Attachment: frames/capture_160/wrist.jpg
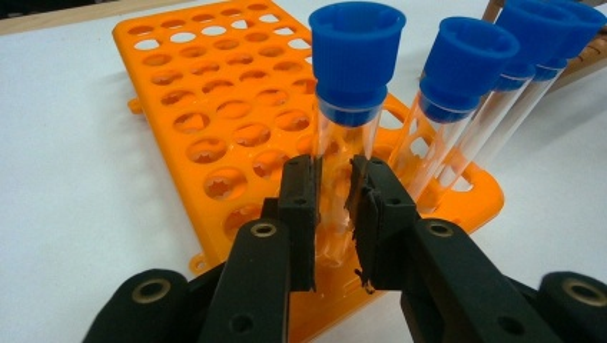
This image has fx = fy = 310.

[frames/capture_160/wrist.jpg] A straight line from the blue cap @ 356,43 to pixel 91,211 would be 19 centimeters long.
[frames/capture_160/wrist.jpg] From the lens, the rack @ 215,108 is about 16 centimeters away.
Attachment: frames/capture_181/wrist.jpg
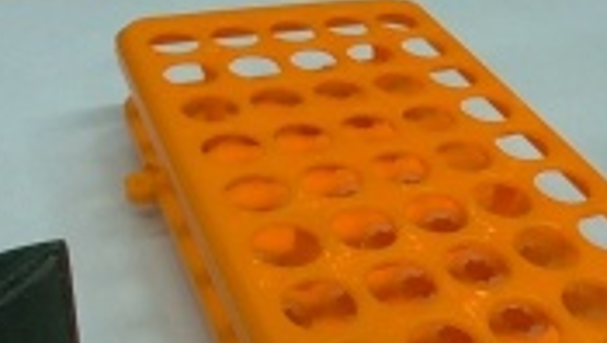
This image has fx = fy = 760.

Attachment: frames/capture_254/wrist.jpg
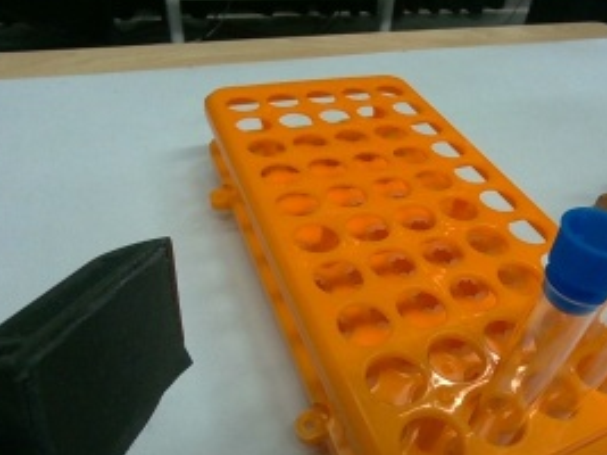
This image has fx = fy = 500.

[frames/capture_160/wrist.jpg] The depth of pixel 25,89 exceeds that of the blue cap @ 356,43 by 20 centimeters.
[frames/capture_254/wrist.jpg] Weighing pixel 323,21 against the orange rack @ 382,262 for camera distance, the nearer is the orange rack @ 382,262.
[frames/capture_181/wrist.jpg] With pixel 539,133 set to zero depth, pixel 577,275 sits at -6 centimeters.
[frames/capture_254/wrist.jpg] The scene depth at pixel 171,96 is 38 centimeters.
